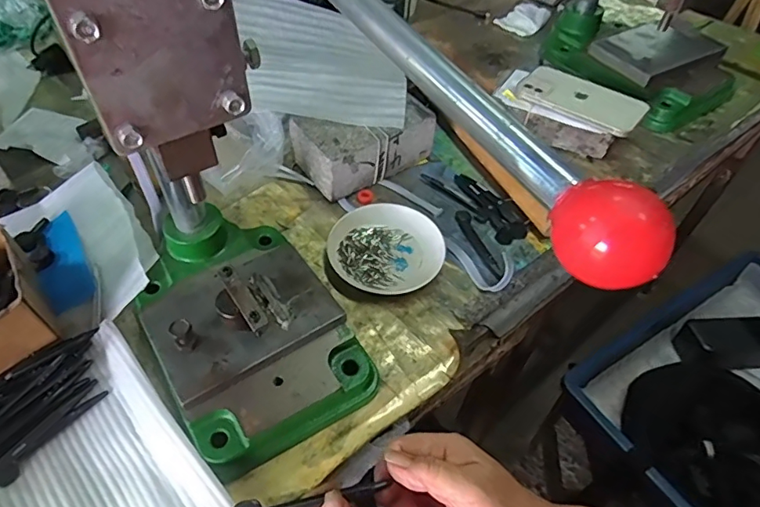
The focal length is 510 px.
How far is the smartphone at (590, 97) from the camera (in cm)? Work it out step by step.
Edges: (521, 82), (638, 124)
Real span parallel to the image plane ≈ 15.4 cm
Apparent span = √((638 - 521)² + (124 - 82)²) = 124 px
Depth = focal length · real span / apparent span = 510 · 15.4 / 124 = 63.3 cm
